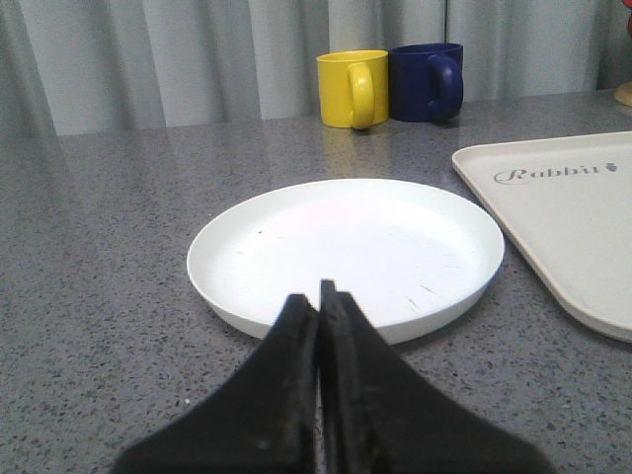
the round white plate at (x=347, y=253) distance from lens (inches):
12.2
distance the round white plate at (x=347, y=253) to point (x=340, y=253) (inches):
0.2
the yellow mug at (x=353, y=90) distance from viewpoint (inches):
21.5
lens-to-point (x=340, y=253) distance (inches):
12.3
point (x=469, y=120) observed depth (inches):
22.7
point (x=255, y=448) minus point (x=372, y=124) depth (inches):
-21.0
